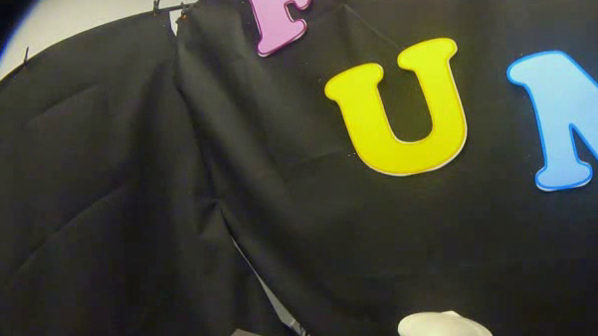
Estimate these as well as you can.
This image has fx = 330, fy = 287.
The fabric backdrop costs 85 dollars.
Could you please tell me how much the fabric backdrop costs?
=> 85 dollars
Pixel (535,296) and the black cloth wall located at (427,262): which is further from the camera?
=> The black cloth wall located at (427,262)
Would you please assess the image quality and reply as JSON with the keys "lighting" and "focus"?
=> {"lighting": "adequate, with dark areas on the cloth", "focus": "slightly soft"}
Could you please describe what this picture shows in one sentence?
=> Large colourful letters, including a yellow U, are attached to a hanging black cloth, with a rounded white object partly visible at the bottom edge.
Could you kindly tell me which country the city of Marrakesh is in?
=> Morocco
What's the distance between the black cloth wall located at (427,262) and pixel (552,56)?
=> 57.7 cm
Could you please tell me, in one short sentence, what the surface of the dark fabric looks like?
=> It is plain with visible creases and folds.
